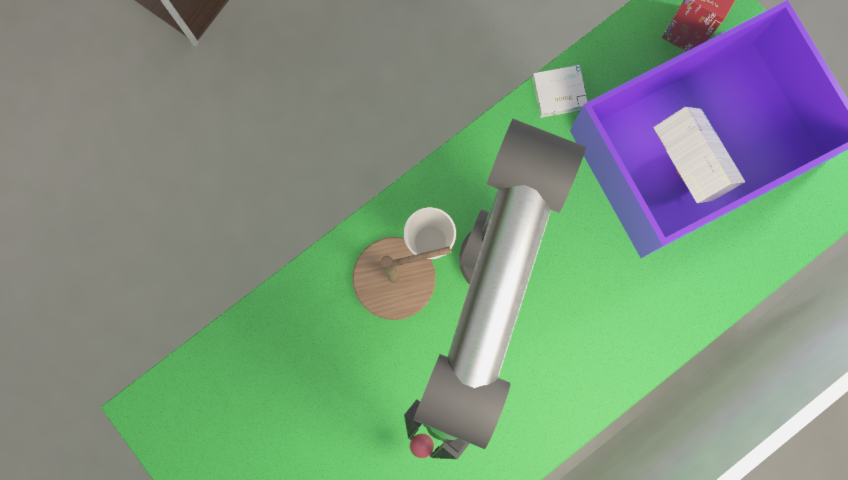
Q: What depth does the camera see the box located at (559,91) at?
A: 1.72 m.
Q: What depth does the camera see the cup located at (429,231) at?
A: 1.62 m.
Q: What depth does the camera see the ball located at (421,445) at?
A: 1.55 m.
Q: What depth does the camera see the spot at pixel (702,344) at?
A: 1.68 m.
